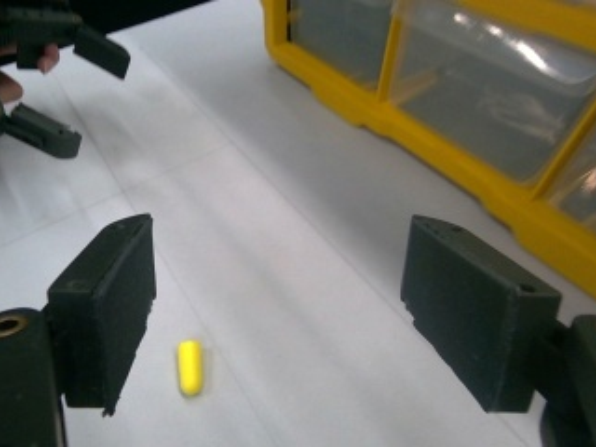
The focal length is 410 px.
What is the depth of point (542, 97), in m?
0.202
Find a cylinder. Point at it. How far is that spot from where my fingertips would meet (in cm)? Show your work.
Where the fingertips would meet: at (275, 246), depth: about 11.2 cm
Cylinder: at (189, 365), depth: about 19.7 cm
Forward = object depth - fingertip depth = 19.7 - 11.2 = 8.5 cm
Right of the fingertips: about -3.5 cm
Down from the fingertips: about 6.3 cm
Distance = sqrt(forward^2 + right^2 + down^2) = sqrt(8.5^2 + (-3.5)^2 + 6.3^2) = 11.1 cm
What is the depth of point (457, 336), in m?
0.082
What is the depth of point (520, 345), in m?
0.069
